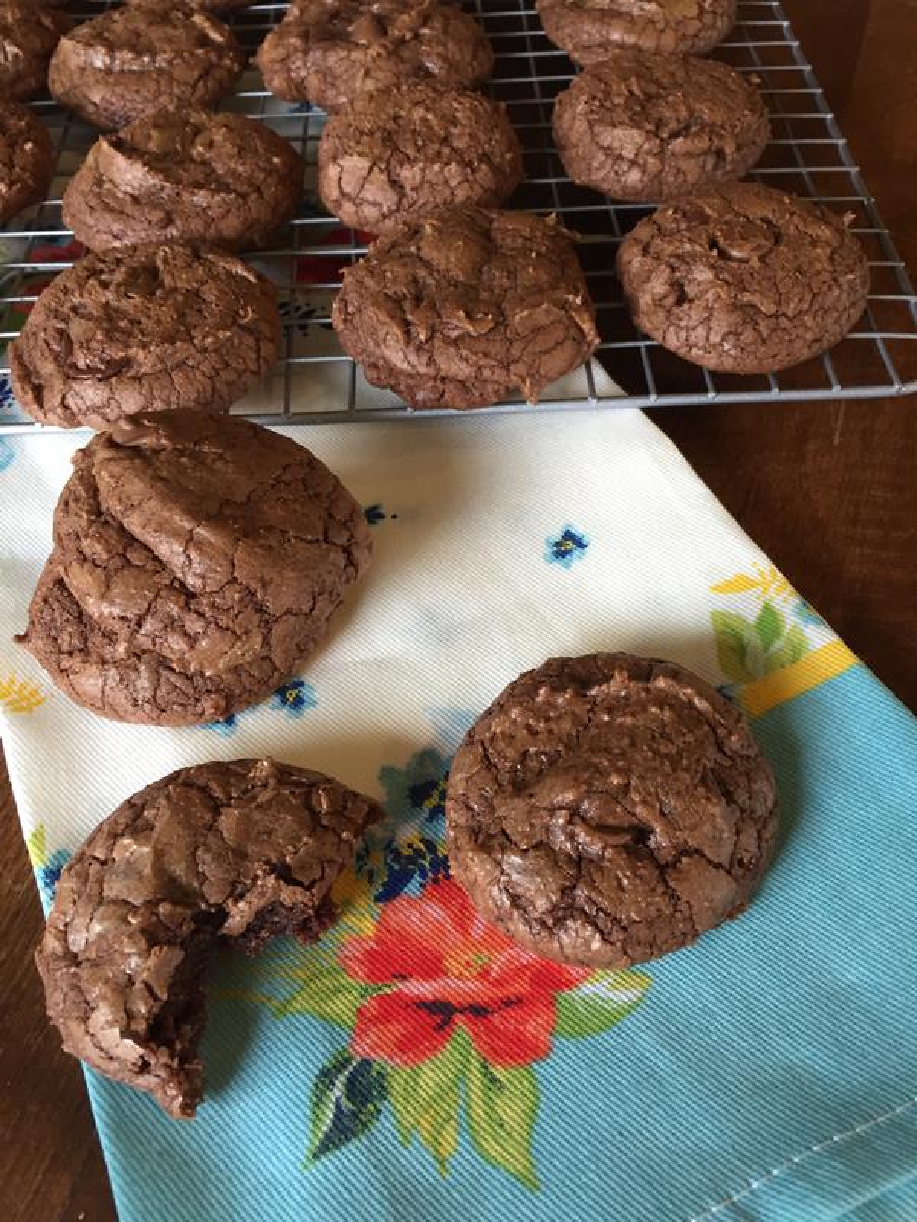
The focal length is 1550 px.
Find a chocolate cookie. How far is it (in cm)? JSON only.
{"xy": [188, 909], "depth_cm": 29.9}
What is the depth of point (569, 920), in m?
0.301
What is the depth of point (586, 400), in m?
0.388
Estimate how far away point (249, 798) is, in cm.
31.3
